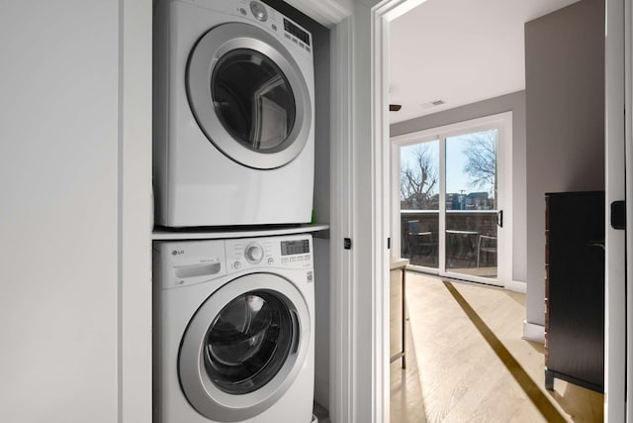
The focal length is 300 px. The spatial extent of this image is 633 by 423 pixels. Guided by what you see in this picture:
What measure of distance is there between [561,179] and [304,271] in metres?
2.17

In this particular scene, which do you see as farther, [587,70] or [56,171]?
[587,70]

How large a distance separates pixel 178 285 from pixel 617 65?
140 centimetres

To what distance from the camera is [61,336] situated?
681 mm

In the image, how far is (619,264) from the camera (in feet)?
2.68

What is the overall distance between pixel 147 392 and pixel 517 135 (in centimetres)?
450

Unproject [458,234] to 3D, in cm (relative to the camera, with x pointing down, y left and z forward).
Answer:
(35, -217, 452)

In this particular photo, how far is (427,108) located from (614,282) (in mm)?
4129

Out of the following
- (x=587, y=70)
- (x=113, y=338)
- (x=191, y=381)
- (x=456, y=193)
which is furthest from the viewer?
(x=456, y=193)

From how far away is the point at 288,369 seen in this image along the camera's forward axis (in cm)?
118

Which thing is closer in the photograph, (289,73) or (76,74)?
(76,74)

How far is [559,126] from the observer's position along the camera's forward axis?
220 cm

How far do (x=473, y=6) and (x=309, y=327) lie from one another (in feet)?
8.24

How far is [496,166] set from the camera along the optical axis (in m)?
4.08

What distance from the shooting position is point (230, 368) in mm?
1104

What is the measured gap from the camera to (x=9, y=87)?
624mm

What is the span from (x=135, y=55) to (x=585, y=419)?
2.44 metres

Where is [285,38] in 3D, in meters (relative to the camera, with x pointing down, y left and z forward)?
(-0.71, 0.13, 1.21)

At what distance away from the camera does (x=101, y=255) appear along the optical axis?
0.73 metres

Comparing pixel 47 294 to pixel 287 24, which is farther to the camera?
pixel 287 24

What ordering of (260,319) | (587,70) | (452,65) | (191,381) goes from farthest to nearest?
(452,65) → (587,70) → (260,319) → (191,381)

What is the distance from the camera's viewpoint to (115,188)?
756 millimetres

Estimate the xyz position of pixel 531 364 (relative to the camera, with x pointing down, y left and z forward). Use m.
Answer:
(1.04, -1.47, 2.02)
